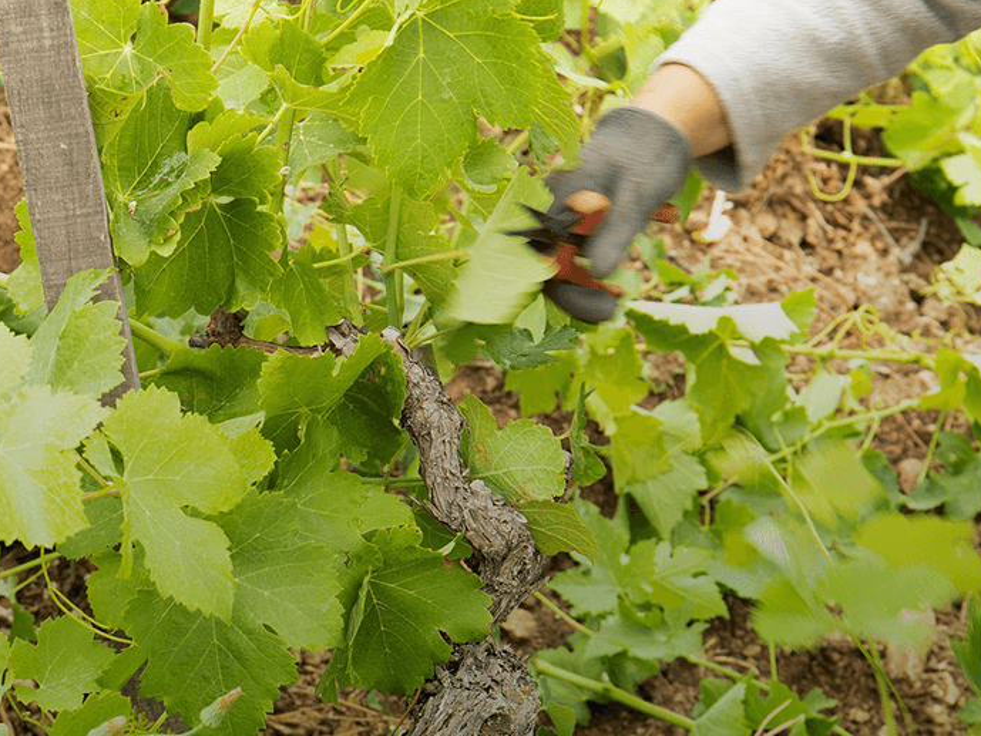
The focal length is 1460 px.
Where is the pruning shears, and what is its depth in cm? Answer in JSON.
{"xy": [568, 246], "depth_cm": 98.7}
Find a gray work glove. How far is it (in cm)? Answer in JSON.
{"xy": [630, 190], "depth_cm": 100.6}
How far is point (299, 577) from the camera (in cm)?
88.1
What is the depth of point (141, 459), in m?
0.761
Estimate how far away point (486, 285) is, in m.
0.991
